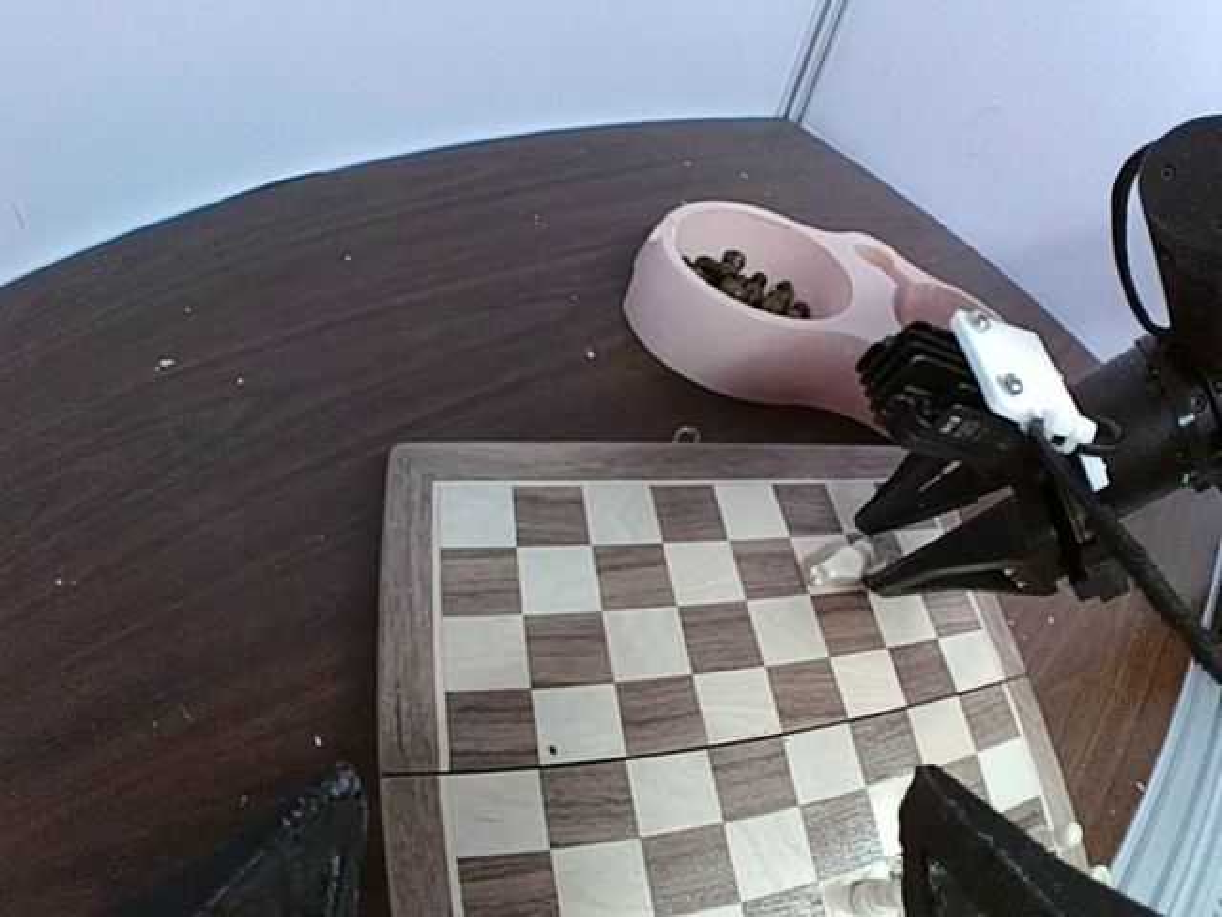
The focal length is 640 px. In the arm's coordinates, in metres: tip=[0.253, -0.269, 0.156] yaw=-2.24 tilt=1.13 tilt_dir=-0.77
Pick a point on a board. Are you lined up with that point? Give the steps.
Board: pixel (634, 725)
Where the gripper would land if it went straight down: (556, 869)
Offset right in the picture ~ 0.025 m
Offset up in the picture ~ 0.054 m
Picture right, in the arm's axes = (cos(yaw), sin(yaw)) = (cos(-2.24), sin(-2.24)) = (-0.620, -0.784)
Picture up, in the arm's axes = (-sin(yaw), cos(yaw)) = (0.784, -0.620)
Move = offset right * picture right + offset up * picture up = 0.025 * (-0.620, -0.784) + 0.054 * (0.784, -0.620) = (0.027, -0.053) m
Goal = tip + move = (0.253, -0.269) + (0.027, -0.053) = (0.280, -0.322) m
Length of the move = sqrt(0.027**2 + (-0.053)**2) = 0.059 m
Lined up (within 0.02 m)? 0.059 >= 0.02, so no
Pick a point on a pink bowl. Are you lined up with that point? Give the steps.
Pink bowl: pixel (739, 352)
Where the gripper would land if it went straight down: (556, 869)
Offset right in the picture ~ 0.083 m
Offset up in the picture ~ 0.264 m
Picture right, in the arm's axes = (cos(yaw), sin(yaw)) = (cos(-2.24), sin(-2.24)) = (-0.620, -0.784)
Picture up, in the arm's axes = (-sin(yaw), cos(yaw)) = (0.784, -0.620)
Move = offset right * picture right + offset up * picture up = 0.083 * (-0.620, -0.784) + 0.264 * (0.784, -0.620) = (0.156, -0.229) m
Goal = tip + move = (0.253, -0.269) + (0.156, -0.229) = (0.409, -0.498) m
Length of the move = sqrt(0.156**2 + (-0.229)**2) = 0.277 m
Lined up (within 0.02 m)? 0.277 >= 0.02, so no
